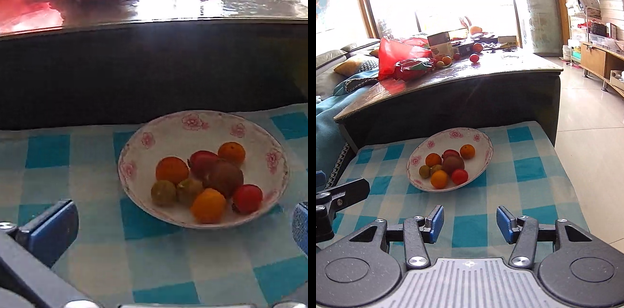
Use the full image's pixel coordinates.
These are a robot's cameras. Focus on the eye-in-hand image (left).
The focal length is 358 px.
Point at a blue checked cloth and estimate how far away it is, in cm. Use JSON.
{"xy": [14, 197], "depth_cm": 35.8}
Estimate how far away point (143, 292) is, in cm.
28.4
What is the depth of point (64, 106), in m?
0.442
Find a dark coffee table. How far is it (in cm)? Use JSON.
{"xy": [230, 15], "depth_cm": 42.1}
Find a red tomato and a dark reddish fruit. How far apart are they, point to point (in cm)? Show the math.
Red tomato: pixel (247, 198), depth ≈ 33.1 cm
Dark reddish fruit: pixel (225, 177), depth ≈ 34.4 cm
Gap in the image plane ≈ 2.7 cm
Depth gap = 34.4 - 33.1 = 1.3 cm
Distance = √(gap in the image plane² + depth gap²) = √(2.7² + 1.3²) = 3.0 cm
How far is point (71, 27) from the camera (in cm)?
37.3
